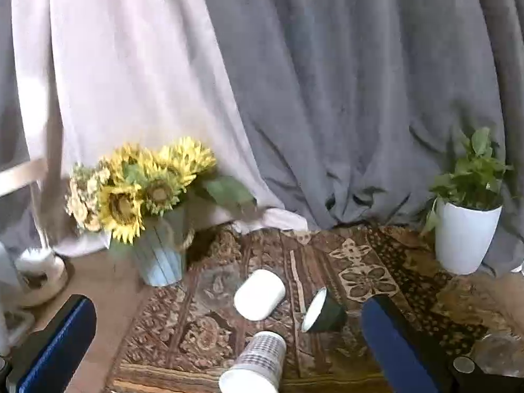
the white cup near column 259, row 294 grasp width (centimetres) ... 8.5
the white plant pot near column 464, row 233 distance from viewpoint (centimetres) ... 47.2
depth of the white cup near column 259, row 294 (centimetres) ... 49.2
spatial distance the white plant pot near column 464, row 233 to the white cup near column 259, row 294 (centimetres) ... 39.0
